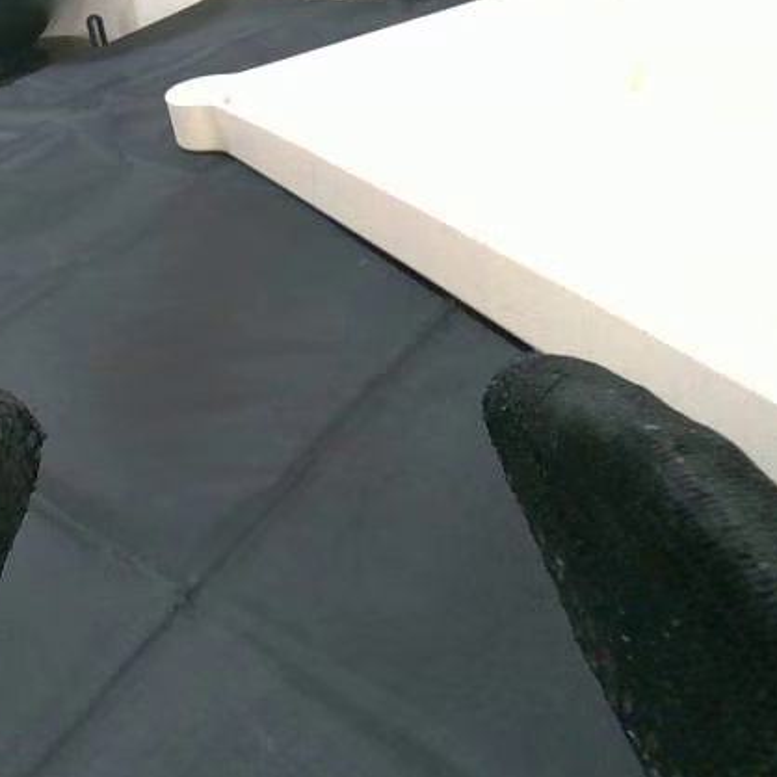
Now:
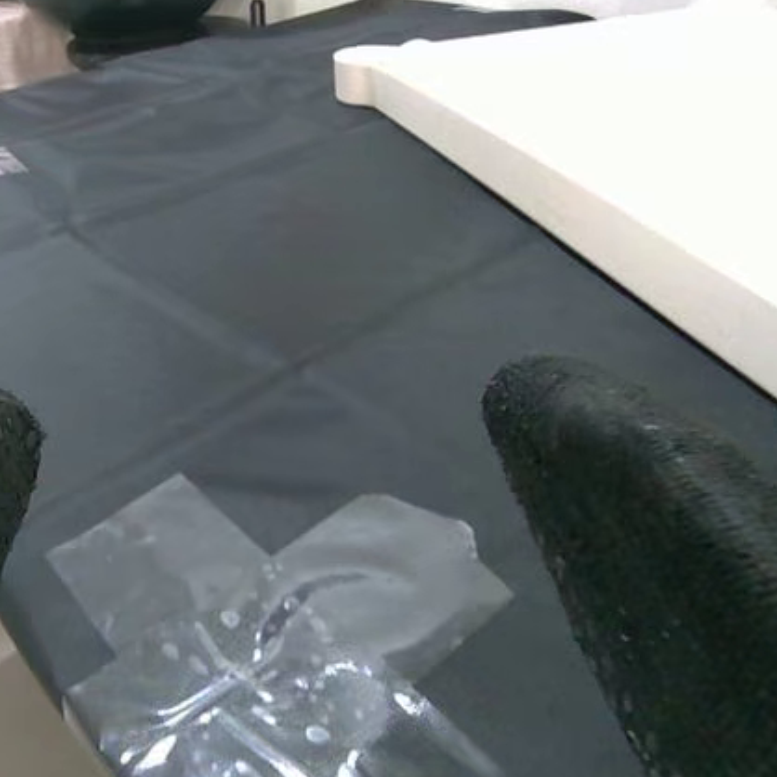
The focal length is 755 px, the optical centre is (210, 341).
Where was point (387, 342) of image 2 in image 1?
[290, 546]
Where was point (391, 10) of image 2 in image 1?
[238, 8]
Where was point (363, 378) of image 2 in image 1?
[264, 625]
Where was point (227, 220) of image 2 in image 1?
[69, 349]
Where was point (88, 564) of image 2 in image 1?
out of view
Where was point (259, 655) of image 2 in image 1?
out of view
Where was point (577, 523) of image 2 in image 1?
on the gripper
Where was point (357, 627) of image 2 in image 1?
out of view
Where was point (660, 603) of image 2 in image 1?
on the gripper
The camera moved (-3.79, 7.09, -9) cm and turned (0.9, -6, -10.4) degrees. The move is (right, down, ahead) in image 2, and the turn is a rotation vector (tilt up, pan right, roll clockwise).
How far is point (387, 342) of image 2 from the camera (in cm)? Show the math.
Match in image 1: (290, 546)
Lens distortion: small
Corrected for the turn = (290, 546) rotated by (-0.9, 6, 10.4) degrees = (331, 580)
Shift in y = 580 - 342 = 238 px
Pixels from centre = 580 - 341 = 239 px
Depth = (focal length · move down - pixels from centre · move ahead) / shift = (755 · 7.09 - 239 · (-9)) / 238 = (5352.95 - (-2151)) / 238 = 7503.95 / 238 = 31.5 cm
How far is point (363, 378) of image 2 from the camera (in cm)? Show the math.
Match in image 1: (264, 625)
Lens distortion: small
Corrected for the turn = (264, 625) rotated by (-0.9, 6, 10.4) degrees = (290, 654)
Shift in y = 654 - 378 = 276 px
Pixels from centre = 654 - 341 = 313 px
Depth = (focal length · move down - pixels from centre · move ahead) / shift = (755 · 7.09 - 313 · (-9)) / 276 = (5352.95 - (-2817)) / 276 = 8169.95 / 276 = 29.6 cm
